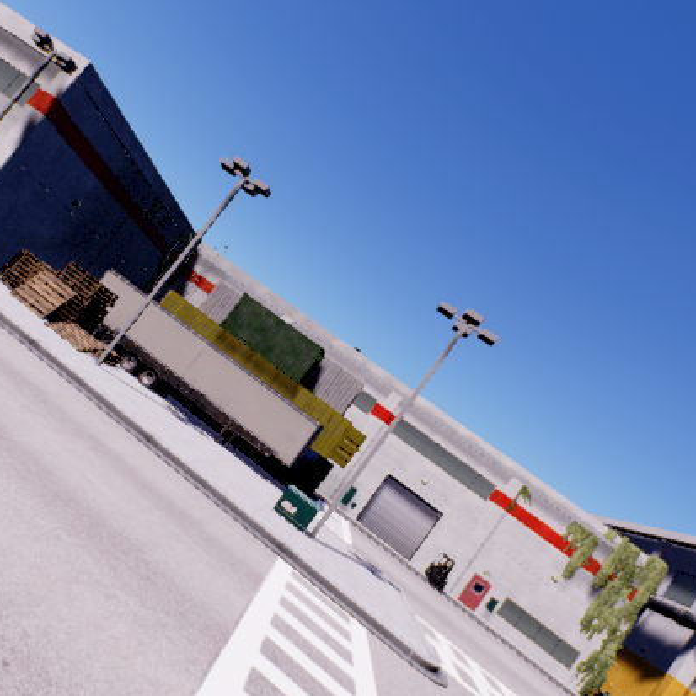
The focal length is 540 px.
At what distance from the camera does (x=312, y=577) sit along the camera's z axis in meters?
14.8

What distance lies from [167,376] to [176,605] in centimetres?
1974

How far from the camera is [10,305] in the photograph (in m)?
18.6

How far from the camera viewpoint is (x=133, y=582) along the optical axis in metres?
7.03

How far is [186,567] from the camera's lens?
8914mm

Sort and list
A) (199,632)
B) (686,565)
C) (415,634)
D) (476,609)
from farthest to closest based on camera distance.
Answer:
(686,565), (476,609), (415,634), (199,632)

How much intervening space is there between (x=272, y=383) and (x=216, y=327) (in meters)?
5.20

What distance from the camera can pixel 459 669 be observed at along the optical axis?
59.8 feet

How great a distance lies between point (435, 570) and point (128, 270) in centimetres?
3167

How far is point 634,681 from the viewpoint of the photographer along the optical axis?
1747 inches

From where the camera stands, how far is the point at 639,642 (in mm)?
46931

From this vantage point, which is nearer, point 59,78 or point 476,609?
point 59,78

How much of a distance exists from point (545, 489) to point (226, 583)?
37939 mm

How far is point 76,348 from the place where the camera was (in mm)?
19946

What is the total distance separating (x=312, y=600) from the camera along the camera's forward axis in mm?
12861

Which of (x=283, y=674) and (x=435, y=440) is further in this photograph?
(x=435, y=440)

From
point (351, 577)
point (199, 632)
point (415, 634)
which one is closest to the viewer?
point (199, 632)

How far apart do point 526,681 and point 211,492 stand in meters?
22.1

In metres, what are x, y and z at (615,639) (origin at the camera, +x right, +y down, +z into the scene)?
(18.66, 20.86, 41.02)

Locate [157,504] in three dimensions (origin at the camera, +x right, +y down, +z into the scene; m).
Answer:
(-4.06, 3.33, 10.86)

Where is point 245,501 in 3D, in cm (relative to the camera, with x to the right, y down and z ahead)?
(-332, 487, 1661)

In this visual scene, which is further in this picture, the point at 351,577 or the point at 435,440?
the point at 435,440

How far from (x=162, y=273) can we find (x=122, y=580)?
133 ft
